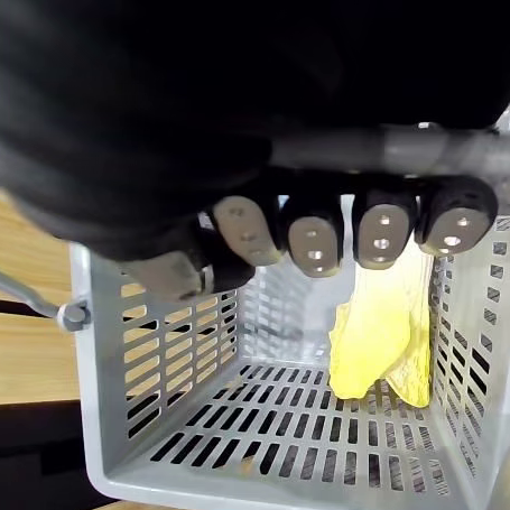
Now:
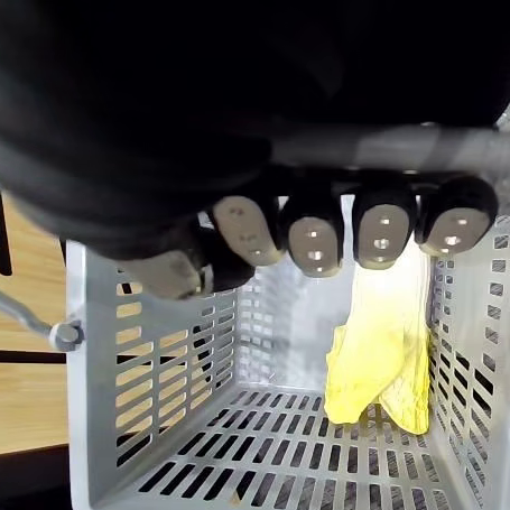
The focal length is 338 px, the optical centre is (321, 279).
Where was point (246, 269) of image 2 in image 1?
on the gripper
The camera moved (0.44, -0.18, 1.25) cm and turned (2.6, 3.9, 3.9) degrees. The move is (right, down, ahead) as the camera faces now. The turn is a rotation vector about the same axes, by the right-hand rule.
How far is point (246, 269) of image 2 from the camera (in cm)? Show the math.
Same point in image 1: it moves with the camera, so can't triangulate
Depth by eye ~ 9.9 cm
